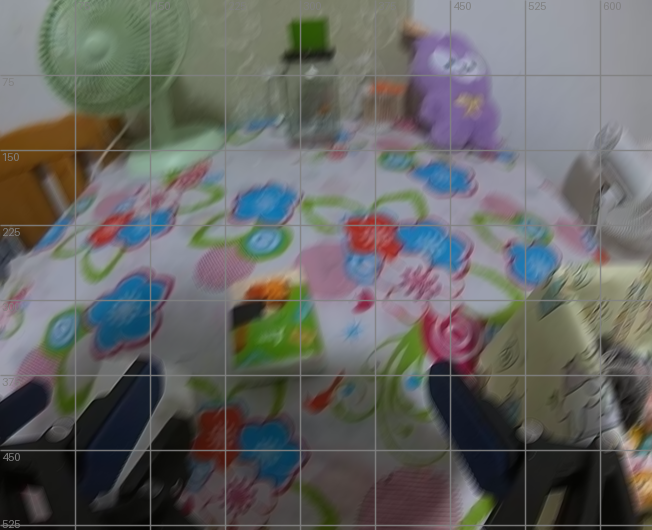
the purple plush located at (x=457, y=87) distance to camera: 15.9 in.
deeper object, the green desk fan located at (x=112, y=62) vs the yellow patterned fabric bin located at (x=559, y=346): The green desk fan.
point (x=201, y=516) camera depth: 4.9 in.
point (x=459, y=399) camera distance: 3.5 in.
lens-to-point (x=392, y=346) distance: 8.2 in.
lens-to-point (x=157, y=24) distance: 10.0 in.
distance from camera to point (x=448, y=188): 14.1 in.
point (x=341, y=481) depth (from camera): 5.7 in.
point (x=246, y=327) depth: 7.6 in.
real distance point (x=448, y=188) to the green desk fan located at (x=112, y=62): 16.8 in.
